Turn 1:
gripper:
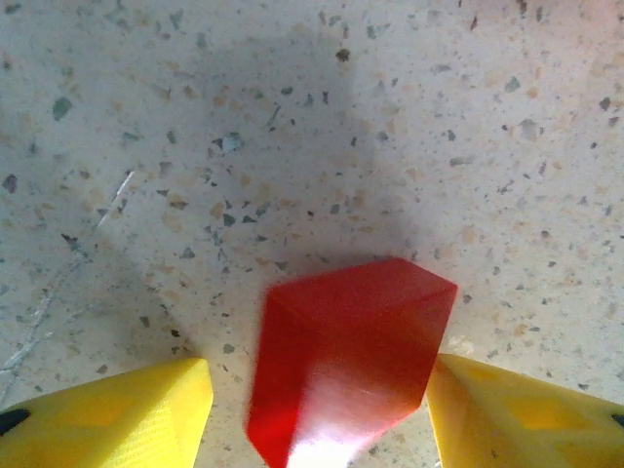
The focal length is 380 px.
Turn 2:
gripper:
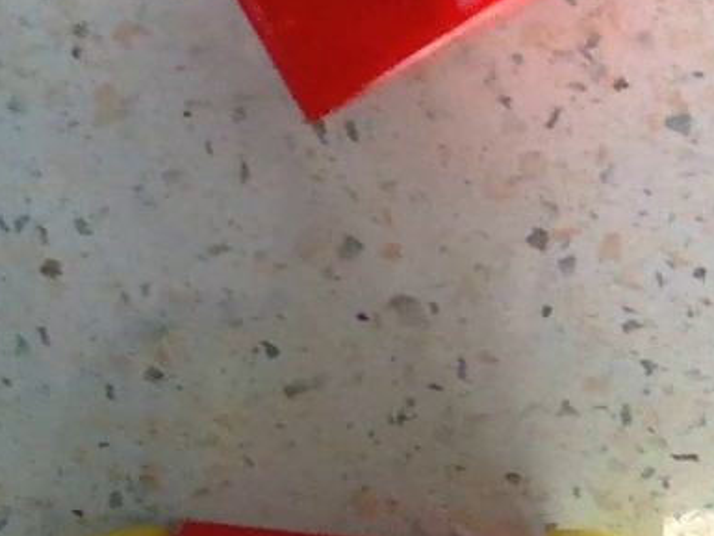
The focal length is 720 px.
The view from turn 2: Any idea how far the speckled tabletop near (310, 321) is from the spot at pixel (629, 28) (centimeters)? 4.8 cm
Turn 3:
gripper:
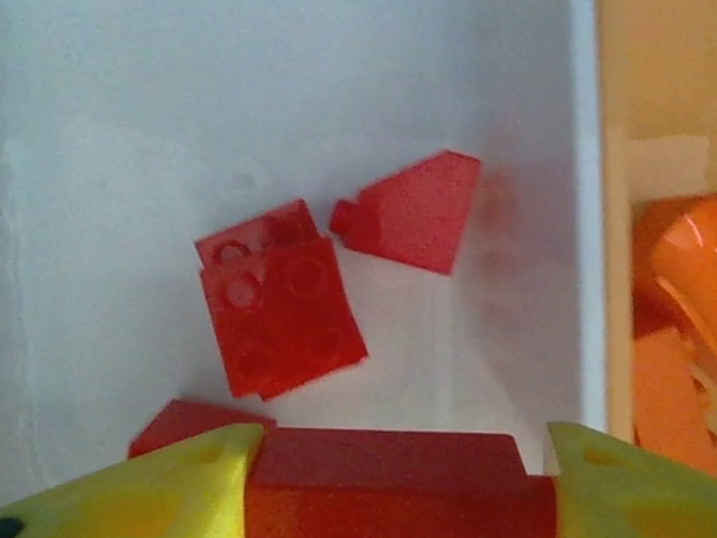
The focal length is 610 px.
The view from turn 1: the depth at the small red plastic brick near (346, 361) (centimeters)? 6.6 cm
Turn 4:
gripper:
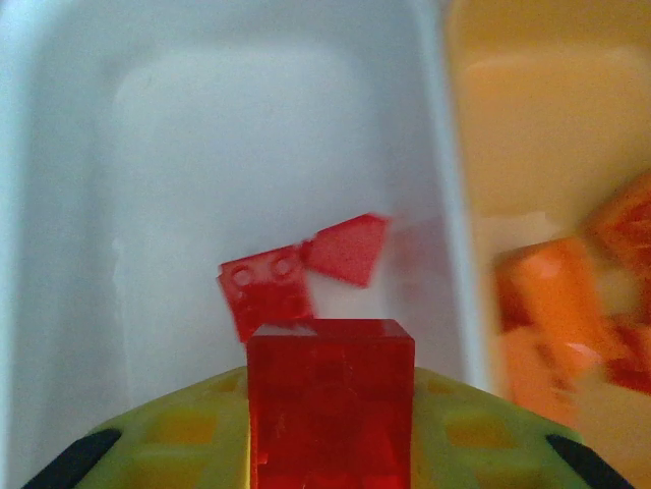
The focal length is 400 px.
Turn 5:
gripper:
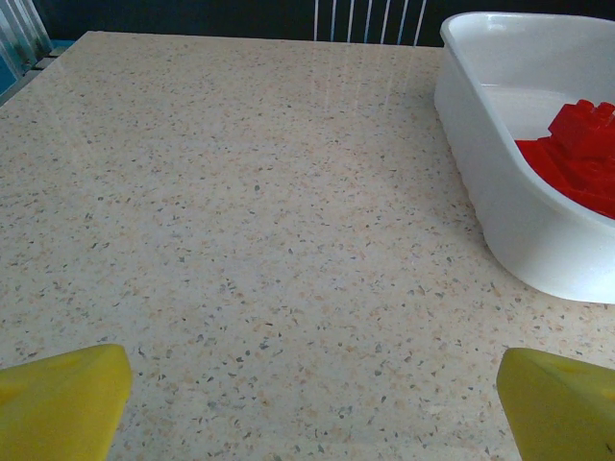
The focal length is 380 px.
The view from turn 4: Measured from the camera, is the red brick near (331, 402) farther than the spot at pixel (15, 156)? no
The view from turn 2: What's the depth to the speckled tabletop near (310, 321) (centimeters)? 8.6 cm
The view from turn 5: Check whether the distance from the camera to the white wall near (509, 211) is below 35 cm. yes
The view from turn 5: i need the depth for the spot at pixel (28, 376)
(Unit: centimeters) 7.3 cm
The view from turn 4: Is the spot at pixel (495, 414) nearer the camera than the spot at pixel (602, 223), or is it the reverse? the spot at pixel (495, 414)
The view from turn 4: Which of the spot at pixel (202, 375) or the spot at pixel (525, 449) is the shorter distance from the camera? the spot at pixel (525, 449)
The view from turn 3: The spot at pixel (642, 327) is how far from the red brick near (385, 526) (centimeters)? 11.5 cm
